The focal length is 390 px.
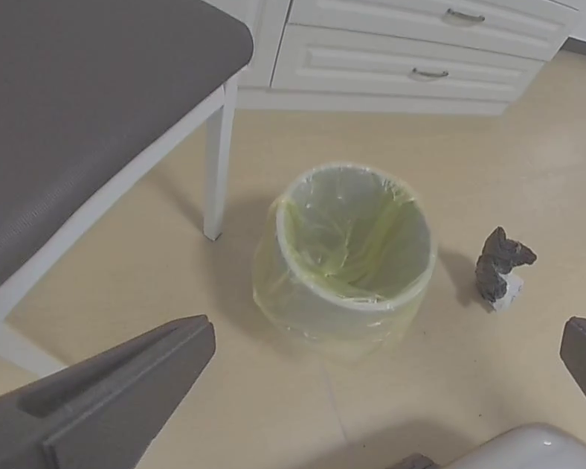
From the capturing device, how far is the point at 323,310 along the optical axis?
1.572 feet

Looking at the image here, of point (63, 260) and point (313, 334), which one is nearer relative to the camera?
point (313, 334)

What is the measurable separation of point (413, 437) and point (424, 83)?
2.646ft

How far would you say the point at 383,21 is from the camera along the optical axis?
2.314 feet

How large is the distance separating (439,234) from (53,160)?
2.558 ft

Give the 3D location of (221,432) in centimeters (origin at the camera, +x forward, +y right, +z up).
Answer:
(58.9, -11.5, -30.2)

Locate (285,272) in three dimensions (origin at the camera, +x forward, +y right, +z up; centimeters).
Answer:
(48.5, -0.9, -4.6)

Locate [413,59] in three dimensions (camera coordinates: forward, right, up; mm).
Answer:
(822, 279, 412)

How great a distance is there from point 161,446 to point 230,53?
0.550 metres

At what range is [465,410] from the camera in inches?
25.80

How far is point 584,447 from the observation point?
0.419 metres

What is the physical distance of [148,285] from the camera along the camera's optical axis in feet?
2.205

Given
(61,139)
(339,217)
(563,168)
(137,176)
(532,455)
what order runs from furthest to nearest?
(563,168) > (339,217) > (532,455) > (137,176) > (61,139)

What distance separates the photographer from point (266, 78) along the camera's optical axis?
2.665 ft

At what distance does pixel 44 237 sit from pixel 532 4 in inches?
40.05

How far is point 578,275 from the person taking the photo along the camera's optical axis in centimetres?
85.1

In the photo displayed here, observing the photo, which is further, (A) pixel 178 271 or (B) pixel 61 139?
(A) pixel 178 271

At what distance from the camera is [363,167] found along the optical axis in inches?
22.69

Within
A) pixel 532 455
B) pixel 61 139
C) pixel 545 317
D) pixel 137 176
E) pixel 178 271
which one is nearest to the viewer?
pixel 61 139

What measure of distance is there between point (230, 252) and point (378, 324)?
33.8cm

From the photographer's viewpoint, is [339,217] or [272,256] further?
[339,217]

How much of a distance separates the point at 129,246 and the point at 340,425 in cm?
46.5

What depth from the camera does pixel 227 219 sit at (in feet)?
2.511
